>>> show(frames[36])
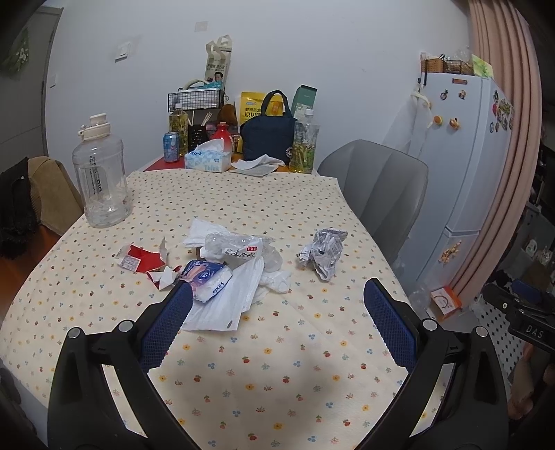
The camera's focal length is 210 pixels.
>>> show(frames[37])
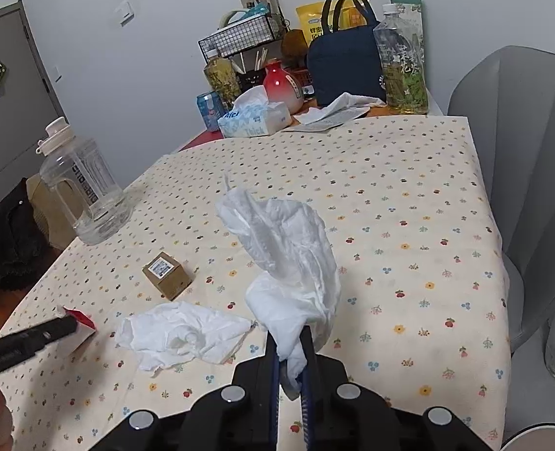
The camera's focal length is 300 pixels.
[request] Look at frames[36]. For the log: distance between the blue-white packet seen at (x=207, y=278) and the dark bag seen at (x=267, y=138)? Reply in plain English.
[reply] Measured in 3D, the distance from the blue-white packet seen at (x=207, y=278) to the dark bag seen at (x=267, y=138) is 63.6cm.
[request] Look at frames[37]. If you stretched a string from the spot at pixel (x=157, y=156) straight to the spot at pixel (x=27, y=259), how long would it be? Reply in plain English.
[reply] The estimated distance from the spot at pixel (x=27, y=259) to the spot at pixel (x=157, y=156) is 91.4cm.
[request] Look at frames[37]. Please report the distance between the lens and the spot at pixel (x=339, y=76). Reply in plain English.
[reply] The spot at pixel (x=339, y=76) has a depth from the camera of 59.9cm.
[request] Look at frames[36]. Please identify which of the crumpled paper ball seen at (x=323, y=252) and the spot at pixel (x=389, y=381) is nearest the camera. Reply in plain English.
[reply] Of the two, the crumpled paper ball seen at (x=323, y=252) and the spot at pixel (x=389, y=381), the one nearest the camera is the spot at pixel (x=389, y=381).
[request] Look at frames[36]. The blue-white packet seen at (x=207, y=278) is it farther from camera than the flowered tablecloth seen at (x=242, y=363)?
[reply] yep
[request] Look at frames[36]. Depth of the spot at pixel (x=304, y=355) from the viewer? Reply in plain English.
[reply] The camera is separated from the spot at pixel (x=304, y=355) by 19.8cm.
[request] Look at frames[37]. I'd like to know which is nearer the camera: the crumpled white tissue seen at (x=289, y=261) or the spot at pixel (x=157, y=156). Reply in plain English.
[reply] Between the spot at pixel (x=157, y=156) and the crumpled white tissue seen at (x=289, y=261), the nearer to the camera turns out to be the crumpled white tissue seen at (x=289, y=261).
